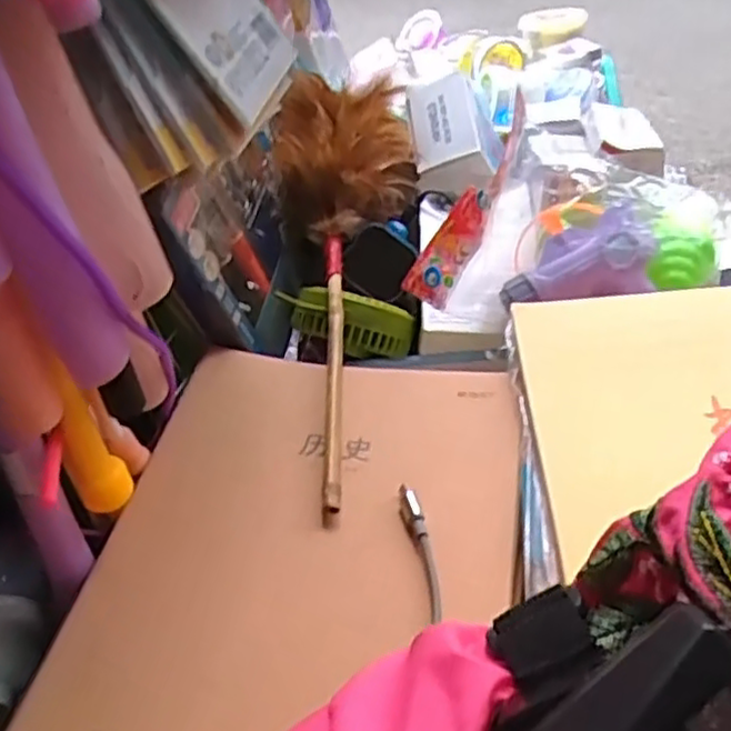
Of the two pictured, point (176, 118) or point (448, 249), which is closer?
point (176, 118)

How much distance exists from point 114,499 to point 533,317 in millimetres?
241

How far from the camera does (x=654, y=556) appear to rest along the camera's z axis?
0.173 meters

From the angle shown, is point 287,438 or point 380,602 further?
point 287,438

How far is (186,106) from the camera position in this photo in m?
0.317

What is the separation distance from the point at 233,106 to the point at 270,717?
9.93 inches

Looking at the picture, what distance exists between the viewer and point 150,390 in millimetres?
337

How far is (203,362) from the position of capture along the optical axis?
438 millimetres

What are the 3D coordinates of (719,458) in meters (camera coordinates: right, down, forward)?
(0.084, 0.022, 0.178)

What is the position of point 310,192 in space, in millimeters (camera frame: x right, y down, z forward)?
(-36, -113, 491)

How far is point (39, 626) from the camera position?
1.209ft

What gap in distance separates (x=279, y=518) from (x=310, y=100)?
1.044 feet

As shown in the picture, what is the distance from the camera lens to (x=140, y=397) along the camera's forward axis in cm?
33.1

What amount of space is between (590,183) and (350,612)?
298 millimetres

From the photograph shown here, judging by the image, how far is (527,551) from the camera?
0.332 metres

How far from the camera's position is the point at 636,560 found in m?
0.179

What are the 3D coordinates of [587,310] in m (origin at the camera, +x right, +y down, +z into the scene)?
(0.124, -0.031, 0.420)

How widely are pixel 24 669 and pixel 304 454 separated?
166 millimetres

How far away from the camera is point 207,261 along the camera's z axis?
16.30 inches

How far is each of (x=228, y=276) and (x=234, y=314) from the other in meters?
0.024

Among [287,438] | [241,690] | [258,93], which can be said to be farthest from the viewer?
[287,438]

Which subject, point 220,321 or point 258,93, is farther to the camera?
point 220,321

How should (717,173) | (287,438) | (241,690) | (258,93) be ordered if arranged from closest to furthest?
(241,690)
(258,93)
(287,438)
(717,173)
